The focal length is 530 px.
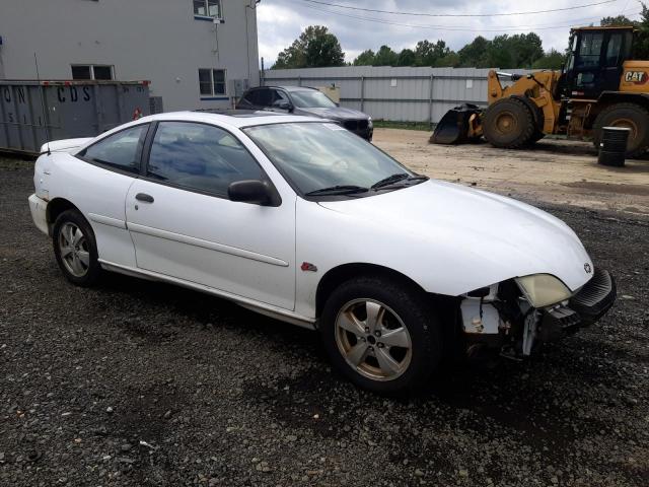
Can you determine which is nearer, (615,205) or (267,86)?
(615,205)

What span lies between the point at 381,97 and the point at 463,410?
2421 centimetres

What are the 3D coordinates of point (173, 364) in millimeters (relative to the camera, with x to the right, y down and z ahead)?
(-965, 777, 3389)

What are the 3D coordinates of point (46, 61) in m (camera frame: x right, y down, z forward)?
(-8.36, -5.46, 15.88)

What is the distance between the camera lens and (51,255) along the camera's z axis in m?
5.50

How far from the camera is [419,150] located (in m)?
15.4

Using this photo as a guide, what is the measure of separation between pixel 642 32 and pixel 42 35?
22.7 metres

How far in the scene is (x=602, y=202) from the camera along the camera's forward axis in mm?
8445

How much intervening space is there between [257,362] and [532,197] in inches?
265

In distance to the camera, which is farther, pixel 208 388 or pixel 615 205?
pixel 615 205

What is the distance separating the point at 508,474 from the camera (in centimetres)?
246

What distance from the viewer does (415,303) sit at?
9.16 feet

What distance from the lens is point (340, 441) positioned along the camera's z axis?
2672 mm

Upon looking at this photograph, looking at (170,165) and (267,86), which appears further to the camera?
(267,86)

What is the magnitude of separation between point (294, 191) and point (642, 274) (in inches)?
145

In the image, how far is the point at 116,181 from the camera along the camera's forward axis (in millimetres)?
4086

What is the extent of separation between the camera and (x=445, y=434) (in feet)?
8.96

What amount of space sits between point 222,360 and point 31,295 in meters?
2.08

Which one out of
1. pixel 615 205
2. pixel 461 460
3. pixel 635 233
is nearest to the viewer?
pixel 461 460

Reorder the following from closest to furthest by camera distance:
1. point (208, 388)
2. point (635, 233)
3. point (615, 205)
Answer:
point (208, 388), point (635, 233), point (615, 205)

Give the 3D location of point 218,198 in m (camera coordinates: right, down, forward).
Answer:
(-0.70, -0.30, 3.51)

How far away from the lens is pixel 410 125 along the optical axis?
24.4 metres

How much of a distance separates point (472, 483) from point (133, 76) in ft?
61.7
